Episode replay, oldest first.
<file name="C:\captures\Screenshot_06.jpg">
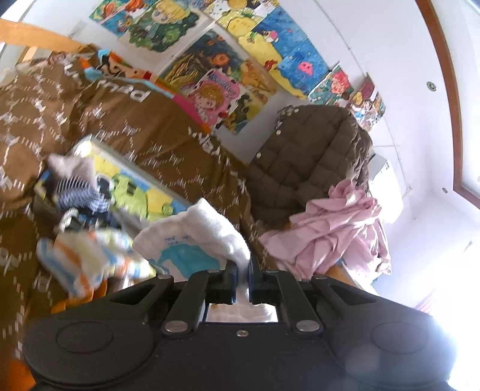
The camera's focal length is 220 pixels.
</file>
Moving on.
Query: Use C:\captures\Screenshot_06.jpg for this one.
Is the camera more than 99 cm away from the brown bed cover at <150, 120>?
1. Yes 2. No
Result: 2
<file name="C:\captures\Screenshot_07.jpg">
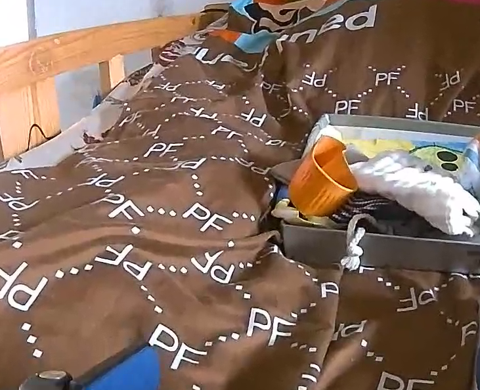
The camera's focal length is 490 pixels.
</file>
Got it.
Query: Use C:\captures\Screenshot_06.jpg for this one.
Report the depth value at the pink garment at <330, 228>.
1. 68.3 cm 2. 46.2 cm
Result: 1
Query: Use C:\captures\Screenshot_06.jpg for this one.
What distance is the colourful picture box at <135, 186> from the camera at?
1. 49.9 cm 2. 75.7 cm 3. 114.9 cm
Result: 1
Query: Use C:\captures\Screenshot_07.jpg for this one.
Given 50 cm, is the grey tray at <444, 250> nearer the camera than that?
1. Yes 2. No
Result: 1
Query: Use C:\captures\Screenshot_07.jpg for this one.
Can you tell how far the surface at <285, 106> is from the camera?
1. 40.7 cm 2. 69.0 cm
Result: 2
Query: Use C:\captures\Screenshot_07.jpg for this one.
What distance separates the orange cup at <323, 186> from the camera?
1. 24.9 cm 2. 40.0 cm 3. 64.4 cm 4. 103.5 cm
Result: 2
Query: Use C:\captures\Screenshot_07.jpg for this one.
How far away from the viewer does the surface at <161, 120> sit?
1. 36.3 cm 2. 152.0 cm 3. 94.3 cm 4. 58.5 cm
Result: 4
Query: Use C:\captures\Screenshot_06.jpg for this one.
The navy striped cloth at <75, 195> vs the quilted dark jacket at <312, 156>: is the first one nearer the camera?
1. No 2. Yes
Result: 2
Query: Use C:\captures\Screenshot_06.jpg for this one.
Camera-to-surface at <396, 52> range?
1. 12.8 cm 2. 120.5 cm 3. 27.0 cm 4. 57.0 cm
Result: 2
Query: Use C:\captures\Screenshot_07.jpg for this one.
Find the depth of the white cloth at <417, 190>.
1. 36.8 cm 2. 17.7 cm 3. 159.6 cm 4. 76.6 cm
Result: 1
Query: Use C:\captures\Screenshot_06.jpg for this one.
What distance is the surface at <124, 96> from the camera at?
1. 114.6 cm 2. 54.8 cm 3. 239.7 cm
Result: 2
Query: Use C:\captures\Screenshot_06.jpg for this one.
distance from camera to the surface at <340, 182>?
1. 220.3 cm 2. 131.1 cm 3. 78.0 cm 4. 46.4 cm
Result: 3
